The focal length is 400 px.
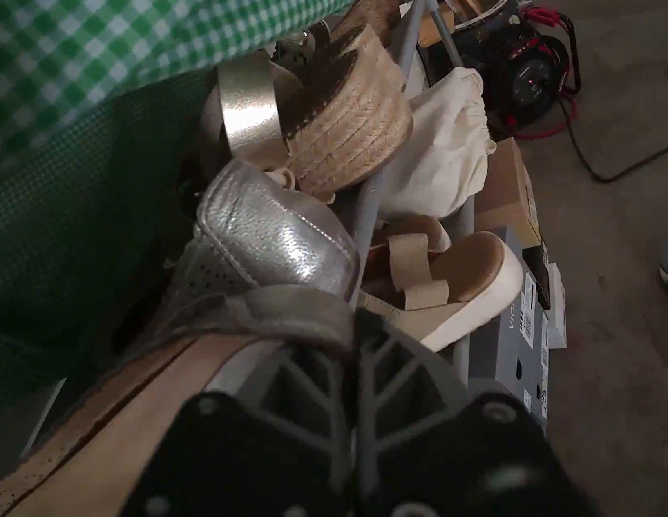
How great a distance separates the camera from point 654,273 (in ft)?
2.456

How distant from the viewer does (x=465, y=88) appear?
1.446 ft

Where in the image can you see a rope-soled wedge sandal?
(345, 123)

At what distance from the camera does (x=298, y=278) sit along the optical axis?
163 mm

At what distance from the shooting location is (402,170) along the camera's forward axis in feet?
1.377

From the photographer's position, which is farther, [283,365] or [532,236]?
[532,236]

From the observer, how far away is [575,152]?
1.060 metres

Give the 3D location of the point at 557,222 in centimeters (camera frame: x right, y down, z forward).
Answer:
(57.5, -8.6, 96.8)

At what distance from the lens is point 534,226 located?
51.8cm

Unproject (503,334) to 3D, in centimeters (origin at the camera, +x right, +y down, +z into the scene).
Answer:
(16.4, 7.6, 37.9)

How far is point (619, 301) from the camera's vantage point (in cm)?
76.6

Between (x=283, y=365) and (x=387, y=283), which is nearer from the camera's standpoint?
(x=283, y=365)

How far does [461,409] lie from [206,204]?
11.5 cm

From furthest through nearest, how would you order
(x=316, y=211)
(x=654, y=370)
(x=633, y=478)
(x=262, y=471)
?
(x=654, y=370) > (x=633, y=478) > (x=316, y=211) > (x=262, y=471)

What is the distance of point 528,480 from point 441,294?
242 mm

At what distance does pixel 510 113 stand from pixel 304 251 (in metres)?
1.258

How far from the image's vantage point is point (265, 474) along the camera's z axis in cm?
6.8
